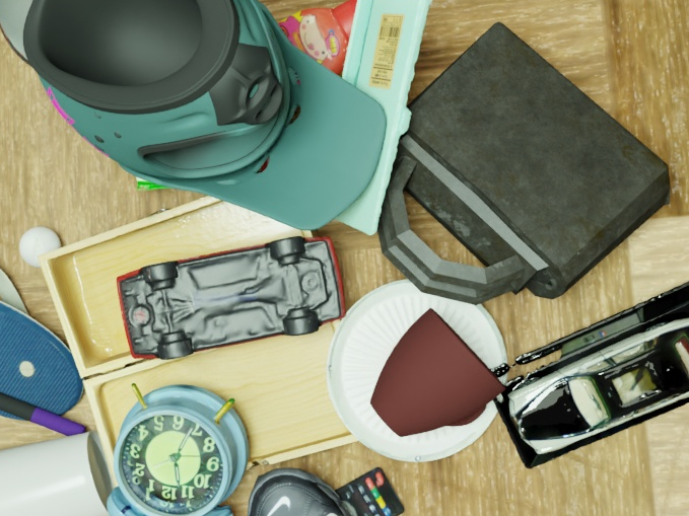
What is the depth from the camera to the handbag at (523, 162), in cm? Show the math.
Edge pixels: (590, 98), (409, 280)
True size across the view ≈ 21.3 cm
Size in the image = √((590 - 409)² + (280 - 98)²) = 257 px
Focal length ≈ 930 px
Distance from the camera = focal length × true size / size in the image = 930 × 21.3 / 257 = 77.1 cm
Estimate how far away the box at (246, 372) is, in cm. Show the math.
Edge pixels: (197, 199), (272, 464)
True size across the view ≈ 25.0 cm
Size in the image = √((272 - 197)² + (464 - 199)²) = 275 px
Distance from the camera = focal length × true size / size in the image = 930 × 25.0 / 275 = 84.5 cm
